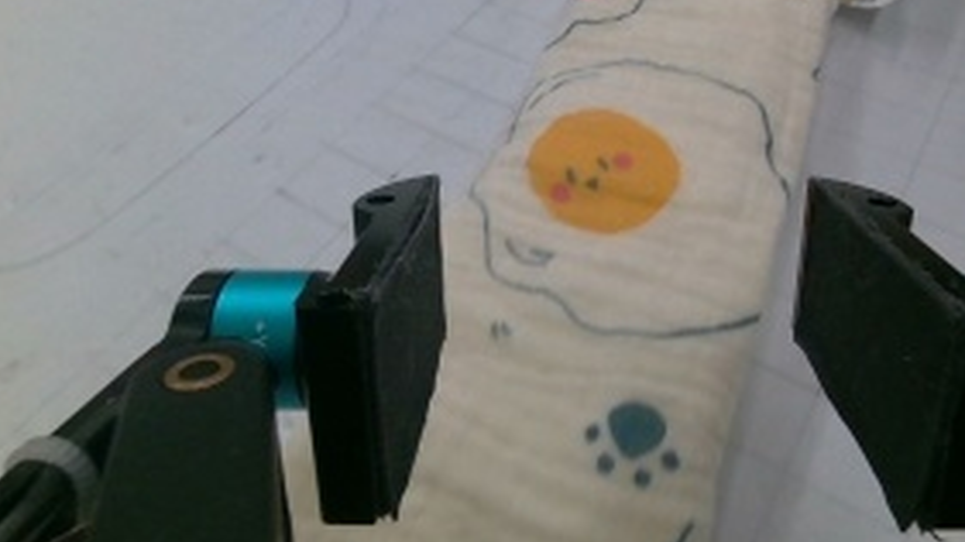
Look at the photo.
* **the orange smiling yolk width, estimated (centimetres):** 3.4
* **measured distance the cream cloth towel near (612, 234) to the orange smiling yolk near (602, 159) (centimetres):** 2.1
